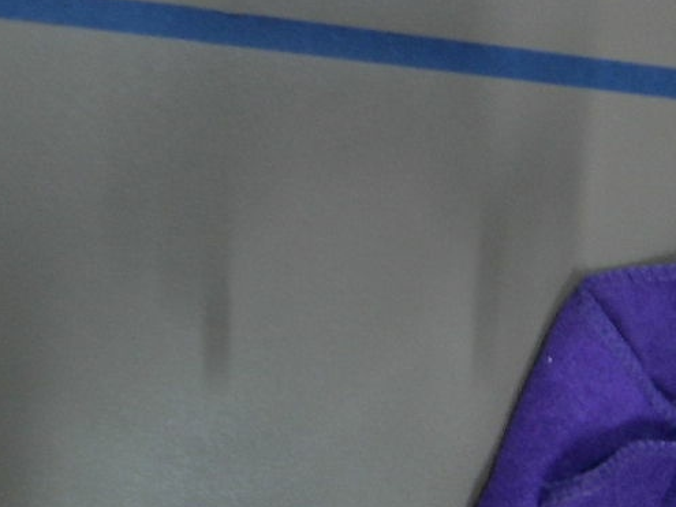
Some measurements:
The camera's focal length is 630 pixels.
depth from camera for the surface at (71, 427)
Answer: The camera is 0.195 meters from the surface at (71, 427).
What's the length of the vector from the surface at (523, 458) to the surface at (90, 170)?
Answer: Estimated: 0.167 meters.
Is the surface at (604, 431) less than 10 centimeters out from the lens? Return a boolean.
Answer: false
